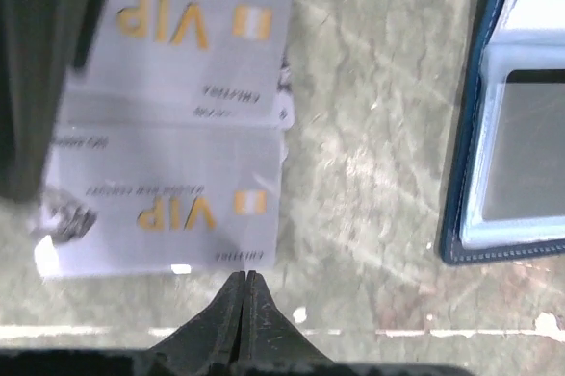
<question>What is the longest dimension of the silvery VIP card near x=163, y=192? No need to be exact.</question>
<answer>The longest measurement of the silvery VIP card near x=163, y=192 is around 3 inches.</answer>
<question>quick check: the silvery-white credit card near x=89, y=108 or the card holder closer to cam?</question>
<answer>Of the silvery-white credit card near x=89, y=108 and the card holder, nearest the camera position is the silvery-white credit card.</answer>
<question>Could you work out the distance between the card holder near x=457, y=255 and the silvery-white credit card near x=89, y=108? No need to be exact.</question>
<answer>The estimated distance from the silvery-white credit card near x=89, y=108 to the card holder near x=457, y=255 is 6 inches.</answer>
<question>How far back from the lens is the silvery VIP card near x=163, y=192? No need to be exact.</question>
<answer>From the lens, the silvery VIP card near x=163, y=192 is about 6 inches away.</answer>
